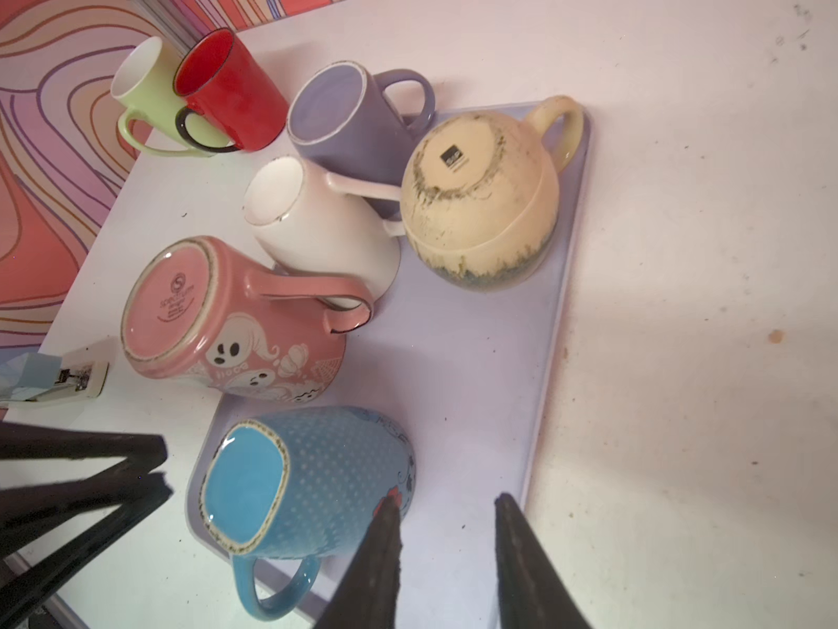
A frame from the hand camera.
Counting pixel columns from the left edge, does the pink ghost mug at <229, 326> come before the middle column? Yes.
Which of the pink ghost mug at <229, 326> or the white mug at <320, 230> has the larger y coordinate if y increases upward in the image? The white mug.
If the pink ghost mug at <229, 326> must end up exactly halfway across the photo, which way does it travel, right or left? Right.
